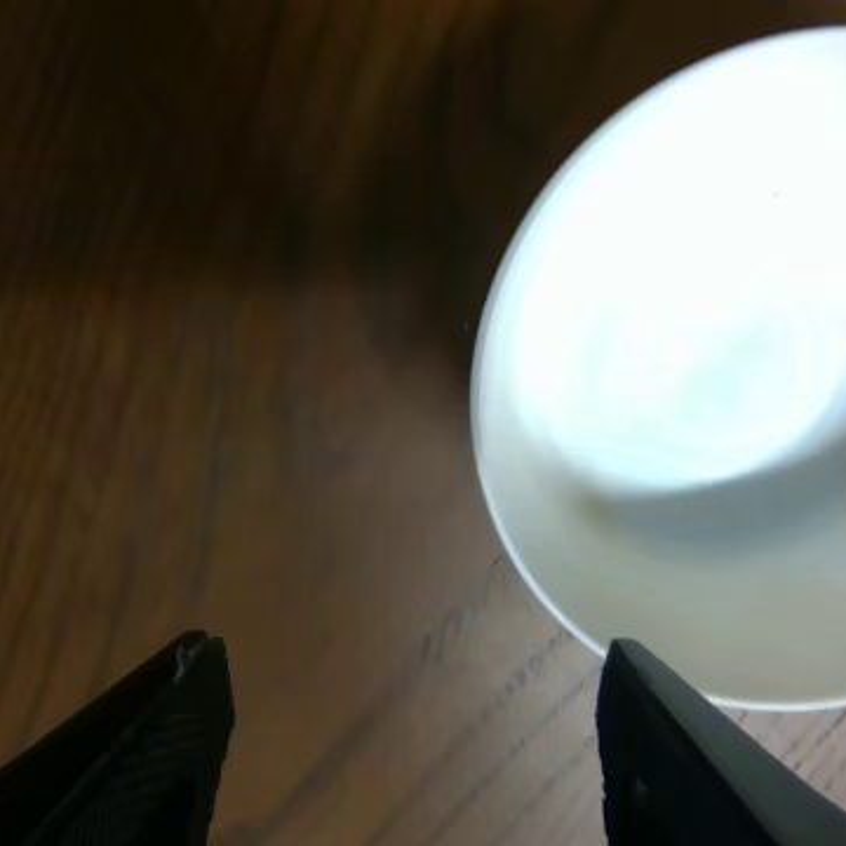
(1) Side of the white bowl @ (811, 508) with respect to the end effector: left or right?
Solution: That's right.
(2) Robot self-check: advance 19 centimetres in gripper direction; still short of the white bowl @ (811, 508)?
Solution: No.
